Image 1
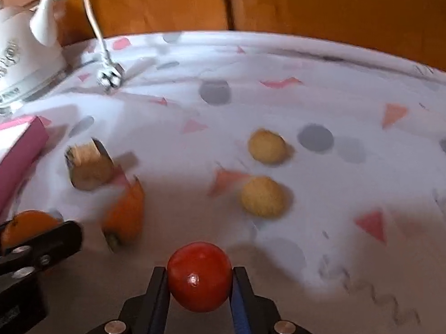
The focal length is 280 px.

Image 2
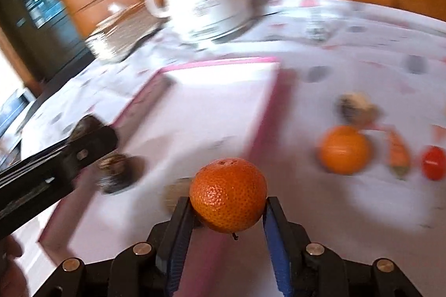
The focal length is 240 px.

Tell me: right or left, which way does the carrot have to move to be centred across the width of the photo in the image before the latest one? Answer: right
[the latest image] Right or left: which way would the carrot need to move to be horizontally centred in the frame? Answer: left
